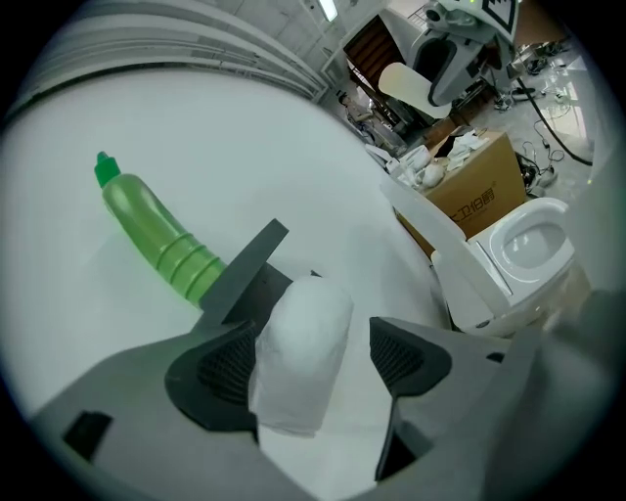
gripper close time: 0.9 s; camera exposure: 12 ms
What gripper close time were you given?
The gripper close time is 0.9 s.
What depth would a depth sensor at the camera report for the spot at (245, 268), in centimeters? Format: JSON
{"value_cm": 10.4}
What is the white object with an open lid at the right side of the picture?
A toilet
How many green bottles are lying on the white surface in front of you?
There is one green bottle.
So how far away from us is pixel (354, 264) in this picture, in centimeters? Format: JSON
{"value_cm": 34.7}
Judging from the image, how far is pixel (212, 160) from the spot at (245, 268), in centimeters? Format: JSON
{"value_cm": 28.2}
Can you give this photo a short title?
Gripper Above a White Tabletop
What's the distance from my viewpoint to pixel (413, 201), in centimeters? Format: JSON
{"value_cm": 25.7}
